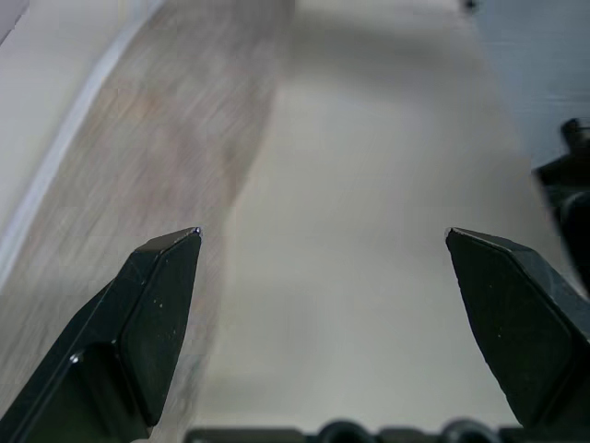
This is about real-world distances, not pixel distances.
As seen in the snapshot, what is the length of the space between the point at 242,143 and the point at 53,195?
0.107m

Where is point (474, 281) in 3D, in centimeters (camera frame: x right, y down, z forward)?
(4.5, 1.4, 9.0)

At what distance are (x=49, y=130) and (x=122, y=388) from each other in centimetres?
20.2

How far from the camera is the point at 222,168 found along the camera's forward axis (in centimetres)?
21.3

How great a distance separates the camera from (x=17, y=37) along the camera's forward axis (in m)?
0.250

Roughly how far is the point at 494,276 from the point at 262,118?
0.187 m

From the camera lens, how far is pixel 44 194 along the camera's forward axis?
0.189 meters

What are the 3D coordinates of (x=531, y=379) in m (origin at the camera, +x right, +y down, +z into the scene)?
(0.045, 0.030, 0.068)

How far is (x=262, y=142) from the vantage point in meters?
0.228

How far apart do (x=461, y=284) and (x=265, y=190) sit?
13.4cm

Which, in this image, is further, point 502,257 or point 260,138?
point 260,138

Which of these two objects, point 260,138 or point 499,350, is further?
point 260,138

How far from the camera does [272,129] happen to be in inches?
9.23

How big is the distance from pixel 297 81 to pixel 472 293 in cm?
21.1

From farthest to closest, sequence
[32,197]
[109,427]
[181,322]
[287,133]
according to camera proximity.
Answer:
[287,133]
[32,197]
[181,322]
[109,427]

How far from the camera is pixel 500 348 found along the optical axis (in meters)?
0.078

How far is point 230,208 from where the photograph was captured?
201 millimetres

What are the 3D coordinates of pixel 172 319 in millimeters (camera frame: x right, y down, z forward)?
(-26, 21, 79)

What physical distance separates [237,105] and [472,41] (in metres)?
0.231

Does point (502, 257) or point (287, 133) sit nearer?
point (502, 257)

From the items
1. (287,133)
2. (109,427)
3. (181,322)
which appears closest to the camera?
(109,427)

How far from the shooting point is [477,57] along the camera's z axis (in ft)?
1.021

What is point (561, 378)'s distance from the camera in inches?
2.42
